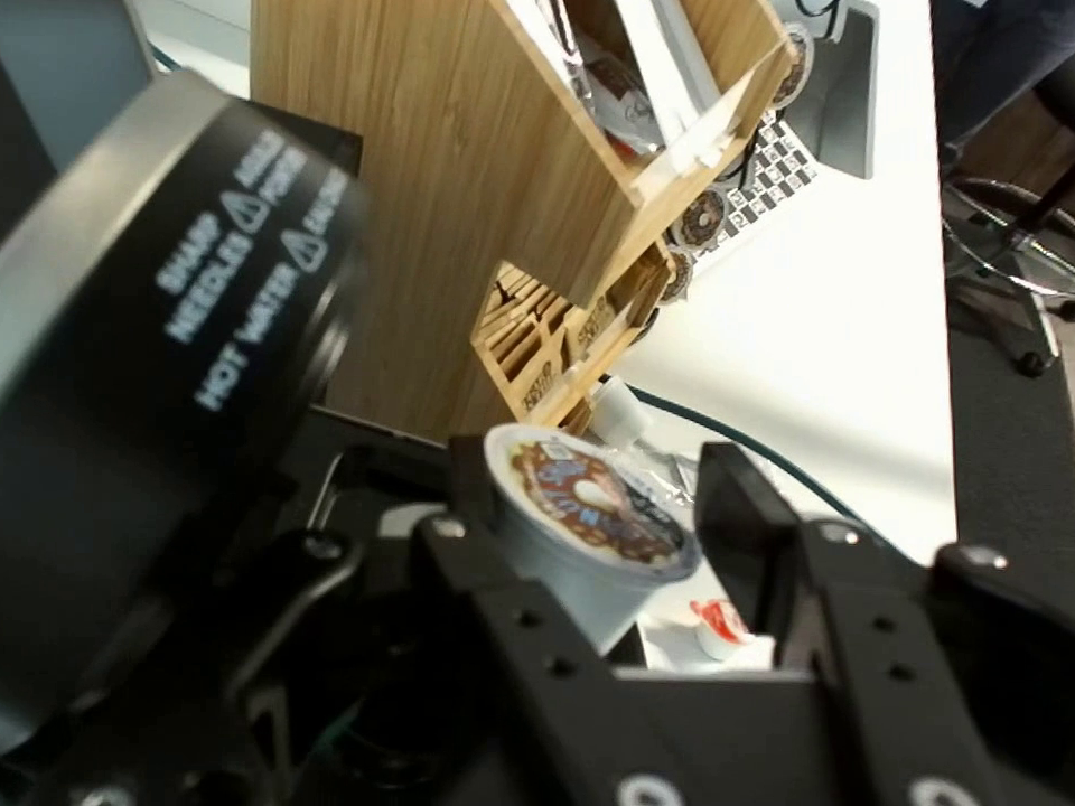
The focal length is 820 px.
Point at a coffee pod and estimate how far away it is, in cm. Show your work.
Position in the image: (590, 533)
Endpoints: (488, 434), (654, 591)
Size in pixels = √((654 - 488)² + (591 - 434)²) = 228 px
True size ≈ 4.5 cm
Distance from the camera = focal length × true size / size in pixels = 820 × 4.5 / 228 = 16.2 cm
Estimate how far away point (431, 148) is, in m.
0.315
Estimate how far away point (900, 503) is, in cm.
65.7
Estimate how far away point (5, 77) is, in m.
0.239
